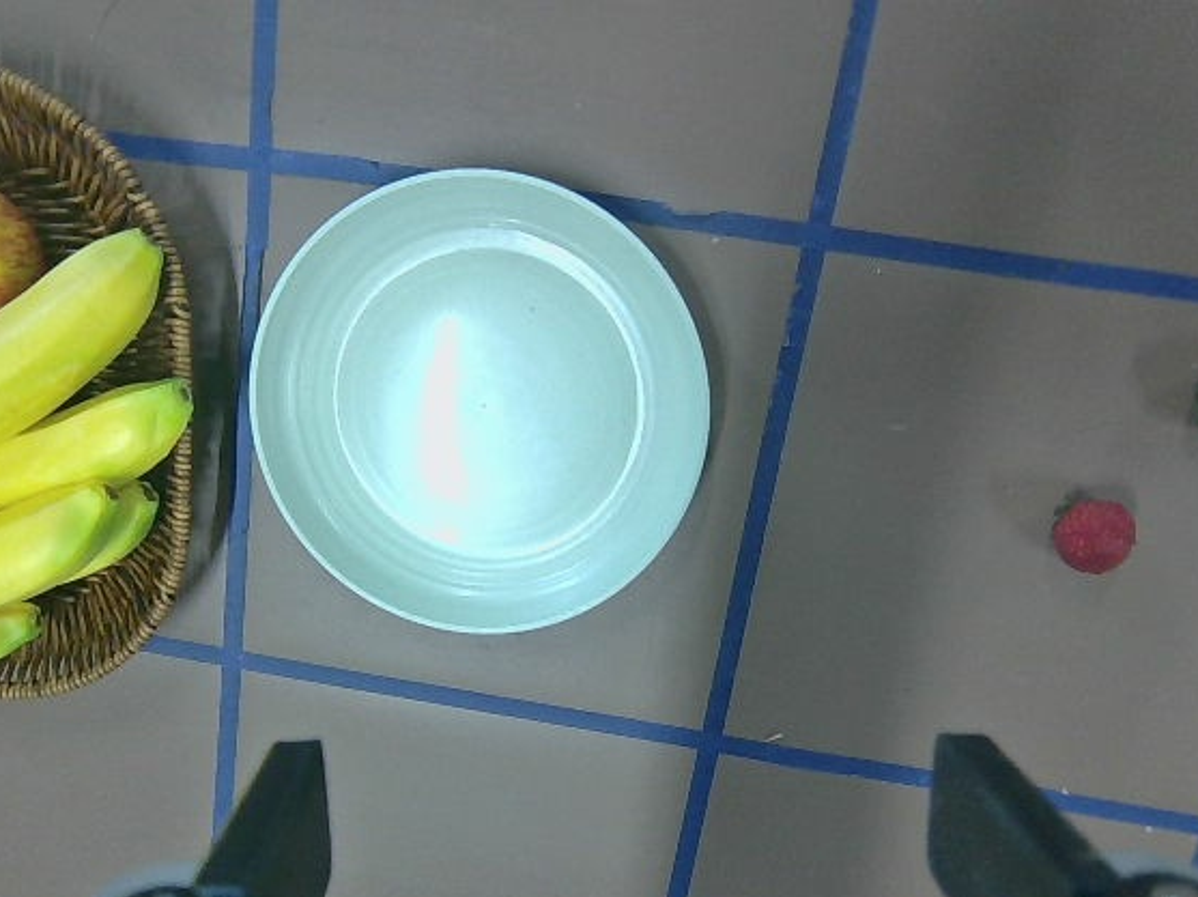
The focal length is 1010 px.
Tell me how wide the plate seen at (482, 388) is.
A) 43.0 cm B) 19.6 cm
B
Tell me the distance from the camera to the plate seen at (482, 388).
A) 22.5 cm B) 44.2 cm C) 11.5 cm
B
